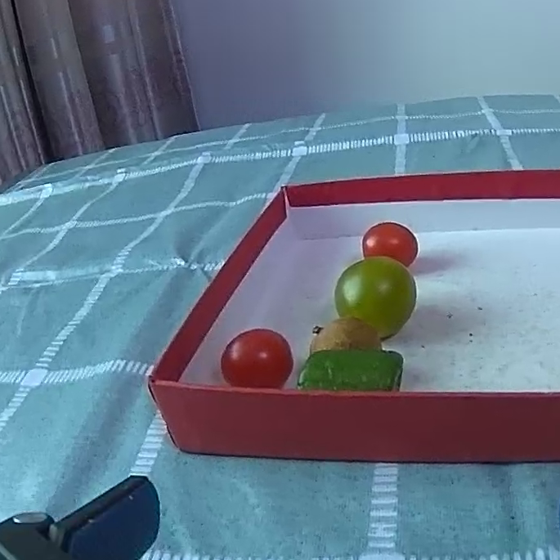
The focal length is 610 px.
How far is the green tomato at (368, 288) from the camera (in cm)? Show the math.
Physical span ≈ 3.4 cm
Edge pixels: (340, 275), (413, 311)
Span in the image = √((413 - 340)² + (311 - 275)²) = 81 px
Distance = focal length · physical span / span in the image = 610 · 3.4 / 81 = 25.6 cm
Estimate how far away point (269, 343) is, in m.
0.235
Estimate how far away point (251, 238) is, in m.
0.302
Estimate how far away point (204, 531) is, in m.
0.186
